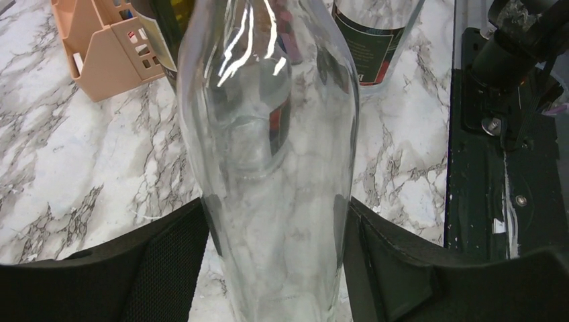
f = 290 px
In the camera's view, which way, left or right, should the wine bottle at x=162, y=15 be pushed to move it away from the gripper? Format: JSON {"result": "left"}
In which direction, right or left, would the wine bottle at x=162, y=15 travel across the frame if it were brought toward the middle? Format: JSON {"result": "right"}
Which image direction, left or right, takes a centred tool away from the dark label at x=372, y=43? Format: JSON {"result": "left"}
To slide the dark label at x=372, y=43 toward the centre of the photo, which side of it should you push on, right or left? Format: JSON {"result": "right"}
